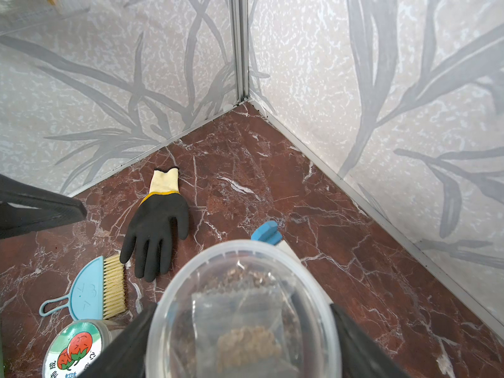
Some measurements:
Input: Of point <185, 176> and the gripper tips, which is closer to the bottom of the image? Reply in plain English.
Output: The gripper tips are nearer the bottom of the image than point <185, 176>.
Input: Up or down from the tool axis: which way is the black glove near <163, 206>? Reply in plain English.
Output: To aim directly at the black glove near <163, 206>, the end effector must shift, in its own frame, down.
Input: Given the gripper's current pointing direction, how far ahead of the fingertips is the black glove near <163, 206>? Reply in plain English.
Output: In the pointing direction, the distance still to close between the jaws and the black glove near <163, 206> is 340mm.
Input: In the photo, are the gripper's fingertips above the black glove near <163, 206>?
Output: No.
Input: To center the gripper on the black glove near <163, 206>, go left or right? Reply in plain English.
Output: Measured against the claw, the black glove near <163, 206> lies left.
